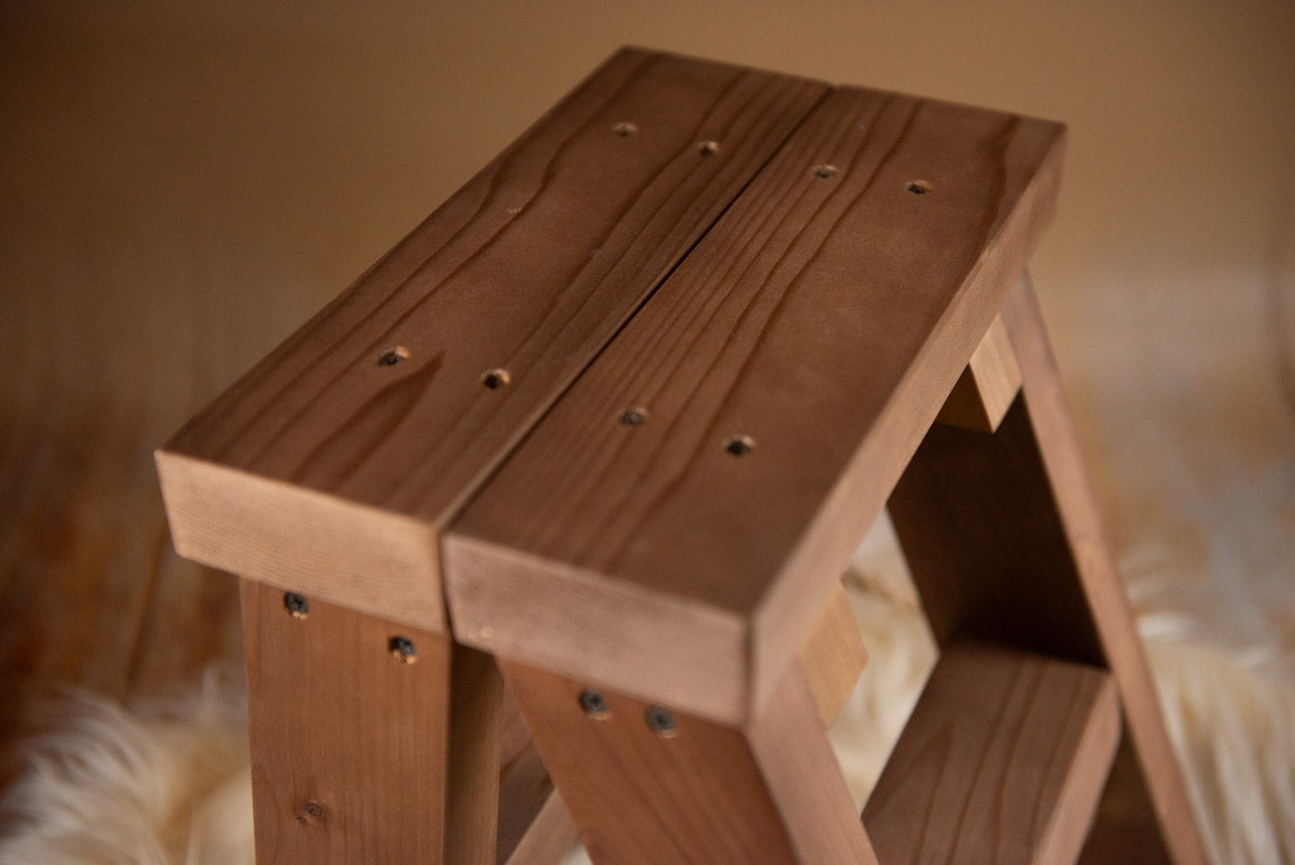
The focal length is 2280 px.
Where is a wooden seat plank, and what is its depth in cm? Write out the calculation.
Position in the image: (459, 319)
Edges: (226, 567), (748, 70)
Size in pixels = sqrt((748 - 226)**2 + (567 - 70)**2) = 721 px
Physical size ~ 27.0 cm
Depth = focal length * physical size / size in pixels = 2280 * 27.0 / 721 = 85.4 cm
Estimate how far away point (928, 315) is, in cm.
87.0
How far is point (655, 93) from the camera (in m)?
1.076
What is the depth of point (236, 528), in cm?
79.2
